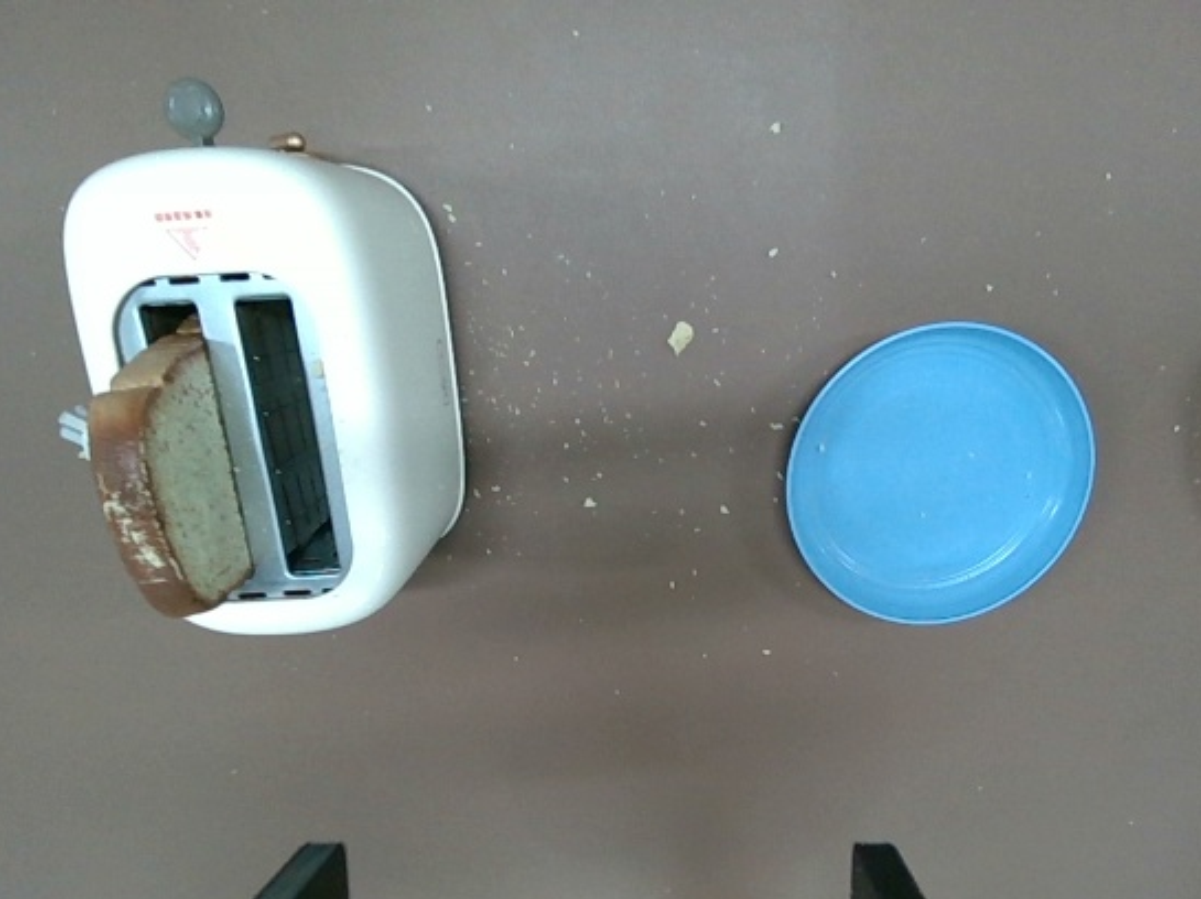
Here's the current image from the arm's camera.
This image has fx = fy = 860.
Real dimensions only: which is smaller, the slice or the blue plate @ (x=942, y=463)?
The slice
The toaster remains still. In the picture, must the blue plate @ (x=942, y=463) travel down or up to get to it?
Up
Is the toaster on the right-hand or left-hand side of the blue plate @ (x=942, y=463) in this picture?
Left
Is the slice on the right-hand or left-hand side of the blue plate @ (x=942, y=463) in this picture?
Left
